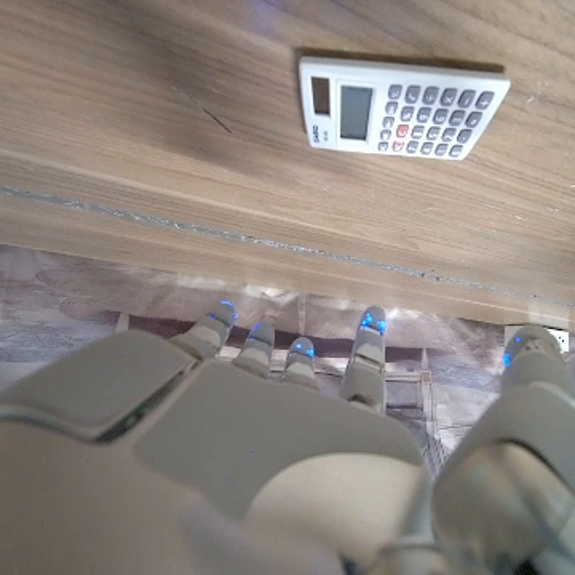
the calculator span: 8 cm
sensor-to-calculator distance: 16 cm
